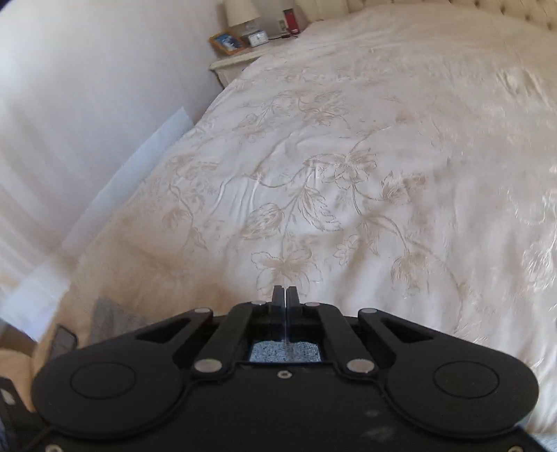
Q1. i need the depth for point (86, 214)
Answer in m. Number only.
A1. 0.881

Q2. is point (319, 43) nearer to camera compared to point (100, 298)
Reply YES or NO.
A2. NO.

Q3. So how far away from us is point (411, 314) in this picture, in m? Number only.
A3. 0.184

Q4. Going by depth from the camera, is point (304, 268) the nearer one relative to point (292, 325)? Reply YES or NO.
A4. NO.

Q5. Give me the depth of point (262, 233). Answer in m. Number only.
A5. 0.284

Q6. How far would I have to move to get from point (86, 214) to point (411, 314) in a straight line, in m? Number only.
A6. 1.193

